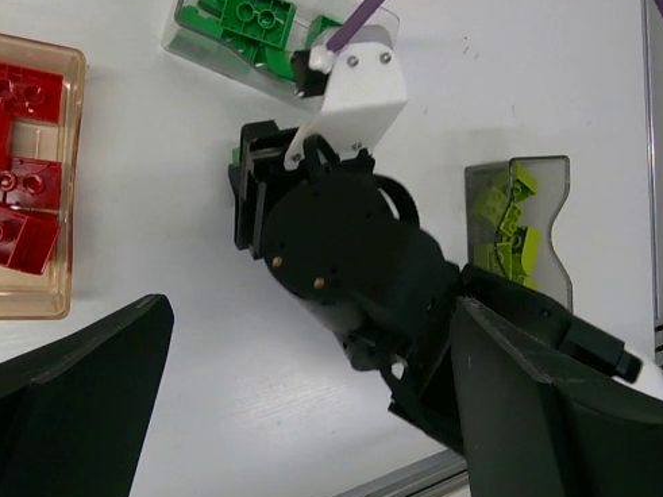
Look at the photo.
Input: Find out if the spot at pixel x=372, y=386 is farther than 10 inches from the camera
Yes or no?
Output: yes
Input: Give me the depth of the spot at pixel x=154, y=169. [inches] Tell me briefly.
Output: That's 15.4 inches.
Input: Work out how far the spot at pixel x=400, y=472 is from the camera's viewpoint. [inches] Tell me briefly.
Output: Its depth is about 20.4 inches.
Input: The spot at pixel x=92, y=401 or the spot at pixel x=611, y=19: which one is nearer the camera? Tell me briefly.
Output: The spot at pixel x=92, y=401 is in front.
Input: farther from camera: the spot at pixel x=141, y=363 than the spot at pixel x=639, y=496? Yes or no?
Output: yes
Input: How far apart are the spot at pixel x=400, y=472 and the spot at pixel x=154, y=169 in real space, point to point? [inches] Tell me briefly.
Output: It comes to 14.4 inches.
